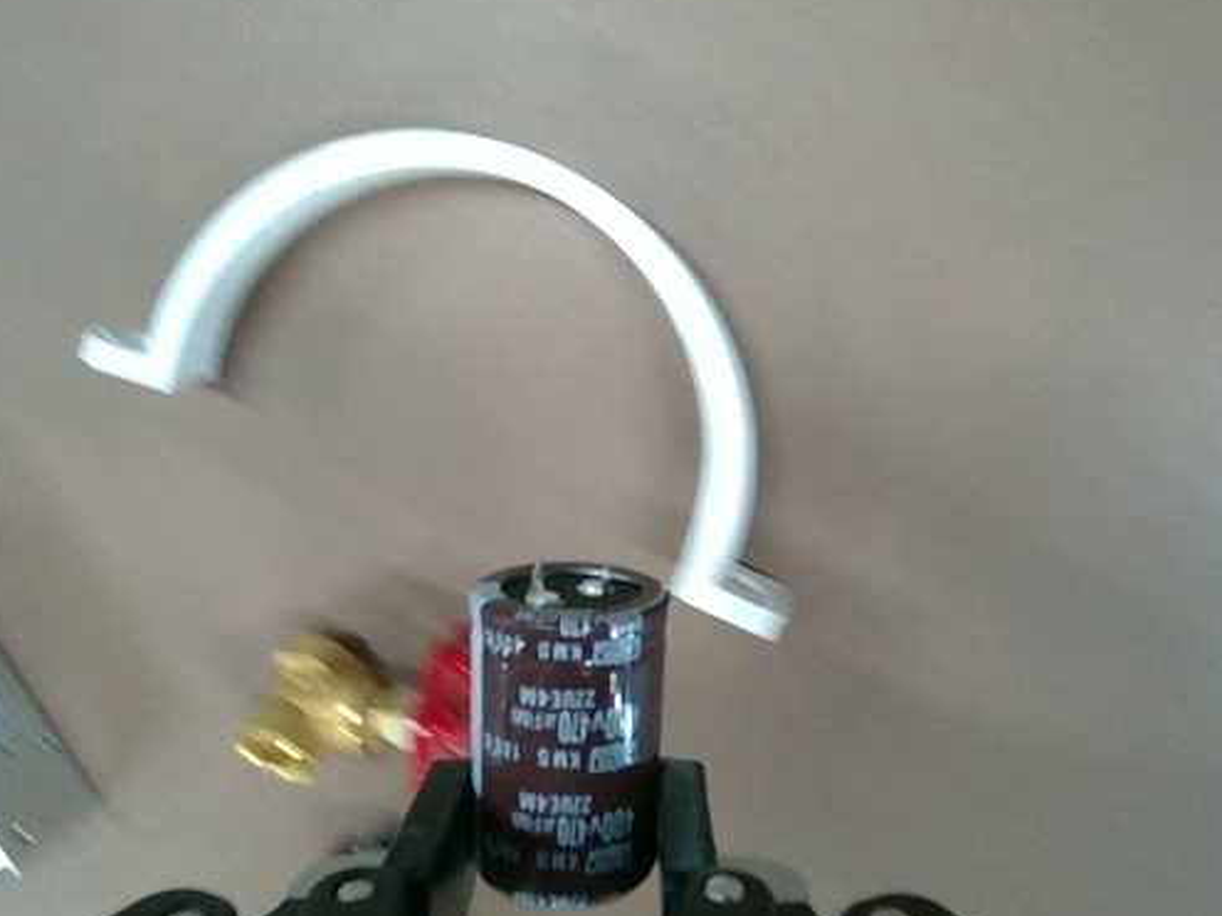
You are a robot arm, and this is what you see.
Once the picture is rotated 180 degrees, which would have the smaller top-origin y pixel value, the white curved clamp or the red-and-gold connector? the red-and-gold connector
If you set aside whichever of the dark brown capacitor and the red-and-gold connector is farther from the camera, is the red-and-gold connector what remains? no
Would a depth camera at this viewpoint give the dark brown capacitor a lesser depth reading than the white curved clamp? yes
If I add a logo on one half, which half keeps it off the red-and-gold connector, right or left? right
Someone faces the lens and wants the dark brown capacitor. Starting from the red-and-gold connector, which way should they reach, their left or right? left
